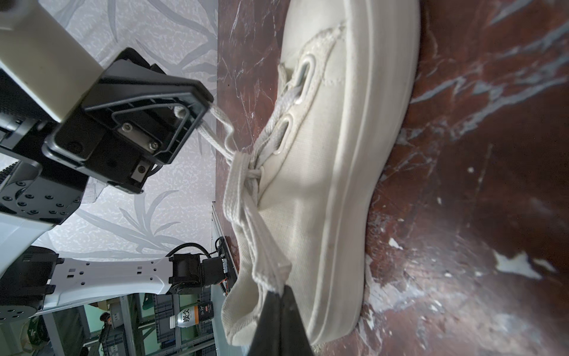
please estimate depth for the spot at 413,306
(in centimetres)

11.5

how far away is the spot at 301,135 from the spot at 413,306
(in centimetres)

11.2

How much distance separates the camera from the spot at 440,19, in centimetres?

9.8

Can you tell how far the spot at 343,48 is from the camera, in centimetres?

9.5

How distant is the spot at 113,122 from the spot at 343,48, in centimetres?

15.4

